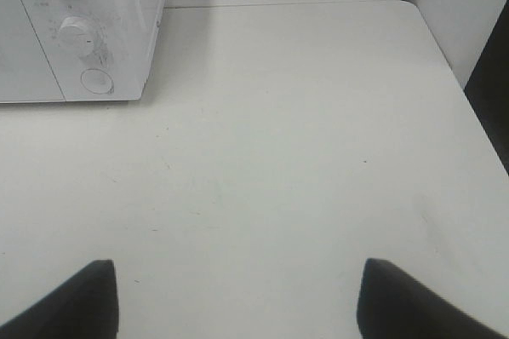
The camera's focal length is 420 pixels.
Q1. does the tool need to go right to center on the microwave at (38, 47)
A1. nope

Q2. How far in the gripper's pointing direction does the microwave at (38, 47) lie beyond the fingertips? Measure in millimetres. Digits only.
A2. 388

